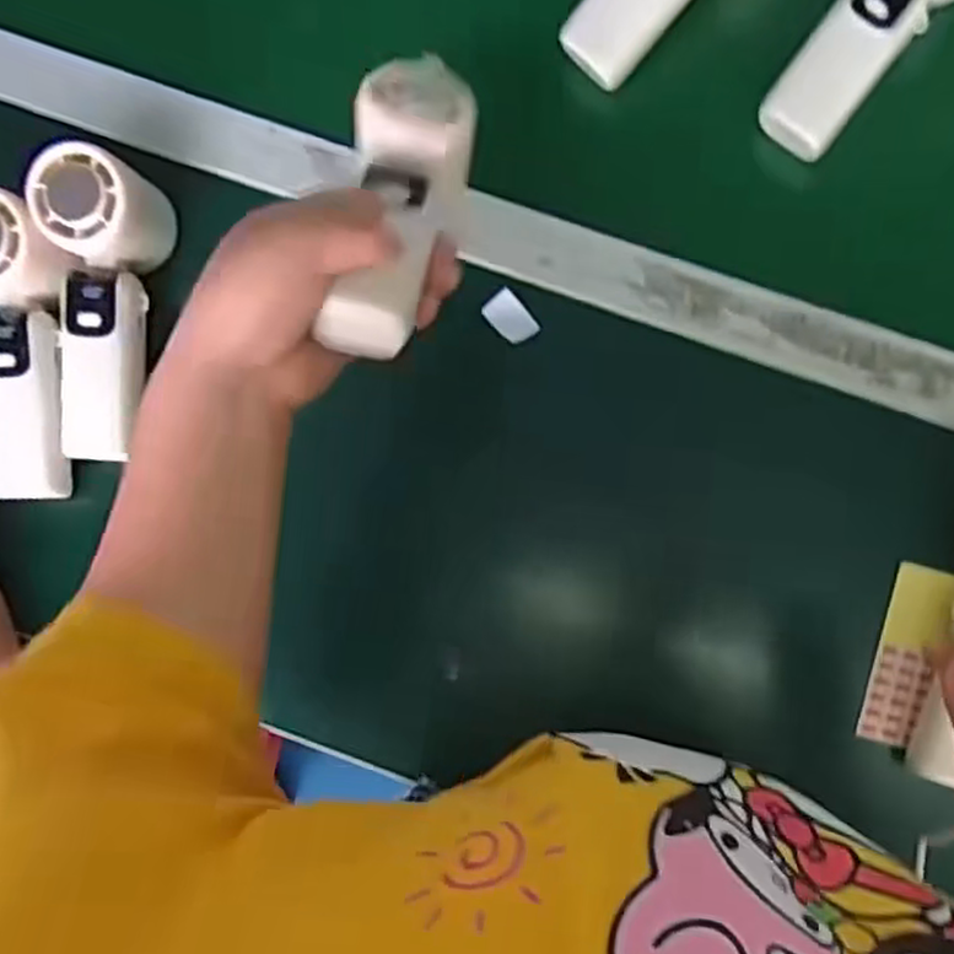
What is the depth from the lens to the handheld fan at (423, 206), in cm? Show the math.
Edges: (427, 54), (371, 360)
Real span parallel to the image plane ≈ 14.8 cm
Apparent span = √((427 − 371)² + (360 − 54)²) = 311 px
Focal length ≈ 830 px
Depth = focal length × real span / apparent span = 830 × 14.8 / 311 = 39.5 cm
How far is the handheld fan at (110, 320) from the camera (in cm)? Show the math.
Edges: (75, 140), (124, 460)
Real span parallel to the image plane ≈ 18.6 cm
Apparent span = √((124 − 75)² + (460 − 140)²) = 324 px
Depth = focal length × real span / apparent span = 830 × 18.6 / 324 = 47.6 cm
